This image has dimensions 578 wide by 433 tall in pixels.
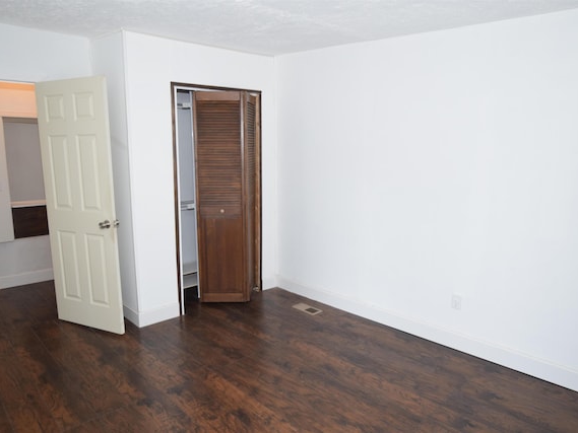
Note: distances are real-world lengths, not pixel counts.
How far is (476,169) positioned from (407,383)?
1.54 m

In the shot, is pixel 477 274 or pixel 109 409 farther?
pixel 477 274

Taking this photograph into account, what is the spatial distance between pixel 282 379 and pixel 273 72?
2.97m

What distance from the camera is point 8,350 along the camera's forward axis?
3139 millimetres

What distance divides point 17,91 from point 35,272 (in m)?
2.06

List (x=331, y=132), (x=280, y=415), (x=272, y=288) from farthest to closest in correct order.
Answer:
1. (x=272, y=288)
2. (x=331, y=132)
3. (x=280, y=415)

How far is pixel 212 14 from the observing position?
272cm

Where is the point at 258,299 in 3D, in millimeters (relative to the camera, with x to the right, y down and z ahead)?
(-314, 852, 4238)

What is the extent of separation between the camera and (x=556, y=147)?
2.64 m

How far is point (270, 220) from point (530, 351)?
2592mm

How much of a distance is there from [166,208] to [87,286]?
93 cm

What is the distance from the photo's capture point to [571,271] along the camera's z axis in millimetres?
2655

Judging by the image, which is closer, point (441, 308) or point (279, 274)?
point (441, 308)

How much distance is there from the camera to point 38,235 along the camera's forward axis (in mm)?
4791

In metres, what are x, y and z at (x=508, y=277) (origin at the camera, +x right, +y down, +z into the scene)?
(1.51, 0.42, 2.92)

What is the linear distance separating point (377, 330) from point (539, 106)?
205 cm

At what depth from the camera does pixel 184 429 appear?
228cm

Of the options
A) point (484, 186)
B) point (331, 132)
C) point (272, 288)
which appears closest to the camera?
point (484, 186)

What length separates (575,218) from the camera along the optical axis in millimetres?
2602

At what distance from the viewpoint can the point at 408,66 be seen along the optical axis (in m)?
3.25

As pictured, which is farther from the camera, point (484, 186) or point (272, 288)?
point (272, 288)

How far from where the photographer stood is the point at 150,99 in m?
3.40

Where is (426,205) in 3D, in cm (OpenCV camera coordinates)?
(106, -9, 327)
